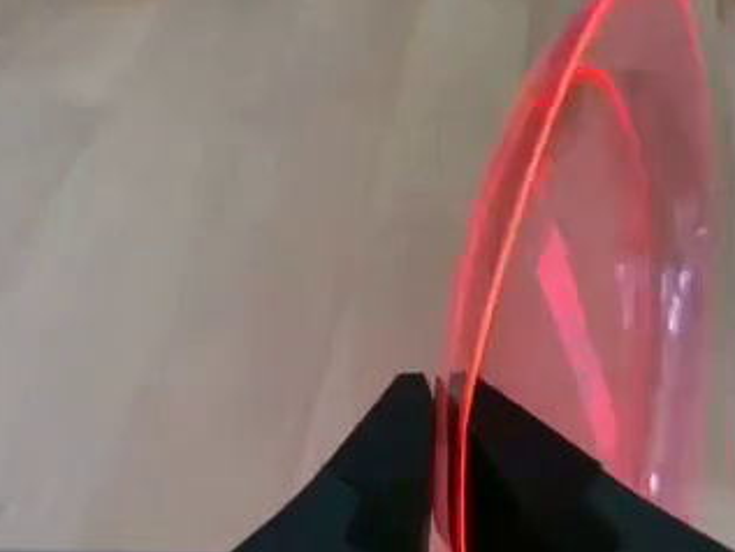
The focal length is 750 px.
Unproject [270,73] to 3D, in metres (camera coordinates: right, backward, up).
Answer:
(-0.037, -0.282, 0.076)

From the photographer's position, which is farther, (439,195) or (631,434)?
(439,195)

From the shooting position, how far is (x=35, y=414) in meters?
0.194

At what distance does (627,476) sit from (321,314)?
10.1cm

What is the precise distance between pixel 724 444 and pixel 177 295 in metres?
0.175

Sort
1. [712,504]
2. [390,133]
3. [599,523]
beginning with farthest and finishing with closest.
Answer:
[390,133], [712,504], [599,523]

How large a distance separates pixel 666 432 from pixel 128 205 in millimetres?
182

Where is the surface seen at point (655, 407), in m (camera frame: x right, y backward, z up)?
(0.089, -0.234, -0.041)

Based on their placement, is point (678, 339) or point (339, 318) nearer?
point (339, 318)

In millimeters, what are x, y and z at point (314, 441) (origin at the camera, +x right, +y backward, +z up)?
(-15, -206, -45)

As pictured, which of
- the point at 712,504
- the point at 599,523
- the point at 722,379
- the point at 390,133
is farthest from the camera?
the point at 390,133

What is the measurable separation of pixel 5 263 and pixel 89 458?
0.214 feet

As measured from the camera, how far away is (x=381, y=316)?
0.764 ft

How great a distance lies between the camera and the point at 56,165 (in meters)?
0.237

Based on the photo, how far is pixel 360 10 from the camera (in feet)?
1.027

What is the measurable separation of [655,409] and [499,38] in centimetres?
17.3

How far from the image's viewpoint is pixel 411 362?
0.226m

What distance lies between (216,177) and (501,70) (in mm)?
133

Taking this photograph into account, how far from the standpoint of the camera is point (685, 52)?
347 millimetres

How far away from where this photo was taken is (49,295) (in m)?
0.213

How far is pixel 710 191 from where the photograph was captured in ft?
0.979

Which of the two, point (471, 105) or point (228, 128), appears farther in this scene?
point (471, 105)

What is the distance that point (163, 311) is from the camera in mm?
218
